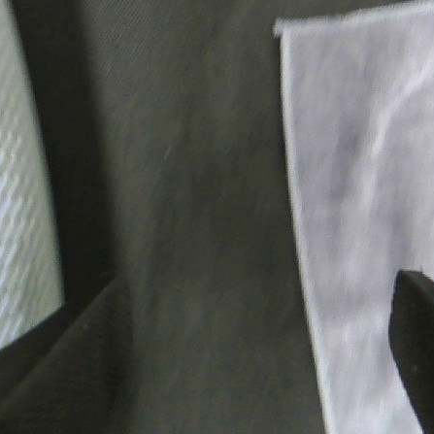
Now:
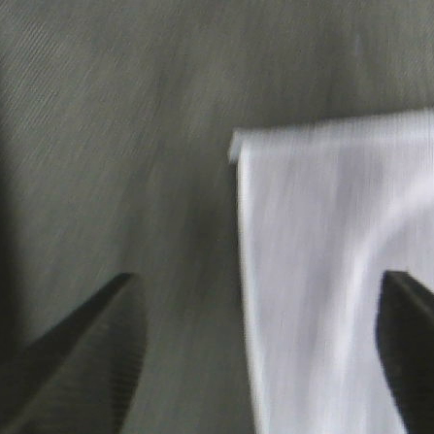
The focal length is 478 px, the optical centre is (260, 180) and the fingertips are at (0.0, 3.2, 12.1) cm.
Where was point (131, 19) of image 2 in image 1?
out of view
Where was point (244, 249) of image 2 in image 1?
[286, 110]
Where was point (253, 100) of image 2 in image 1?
out of view
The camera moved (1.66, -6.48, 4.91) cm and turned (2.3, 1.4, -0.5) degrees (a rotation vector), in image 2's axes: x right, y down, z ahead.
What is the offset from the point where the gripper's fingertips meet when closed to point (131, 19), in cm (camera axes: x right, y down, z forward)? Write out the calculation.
In image 1: out of view, so can't triangulate
Estimated depth ~ 25.4 cm
Right of the camera = (x - centre x) * depth / focal length = (131 - 260) * 25.4 / 478 = -6.9 cm
Down from the camera = (y - centre y) * depth / focal length = (19 - 180) * 25.4 / 478 = -8.6 cm
From the fingertips = (right, down, depth) - fingertips = (-6.9, -8.6, 25.4) - (0.0, 3.2, 12.1) = (-6.9, -11.8, 13.3) cm
Between the fingers? no
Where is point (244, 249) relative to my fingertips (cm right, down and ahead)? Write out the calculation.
In image 1: (286, 110)
Lens distortion: small
Without the rotation = (286, 110) rotated by (-2.3, -1.4, 0.5) degrees = (275, 130)
Parallax in y = 130 - 249 = -119 px
Pixels from centre = 130 - 180 = -50 px
Depth = (focal length * move down - pixels from centre * move ahead) / parallax = (478 * (-6.48) - (-50) * 4.91) / (-119) = (-3097.44 - (-245.5)) / (-119) = -2851.94 / (-119) = 24.0 cm
Right of the camera = (x - centre x) * depth / focal length = (244 - 260) * 24.0 / 478 = -0.8 cm
Down from the camera = (y - centre y) * depth / focal length = (249 - 180) * 24.0 / 478 = 3.5 cm
From the fingertips = (right, down, depth) - fingertips = (-0.8, 3.5, 24.0) - (0.0, 3.2, 12.1) = (-0.8, 0.3, 11.9) cm
Between the fingers? no
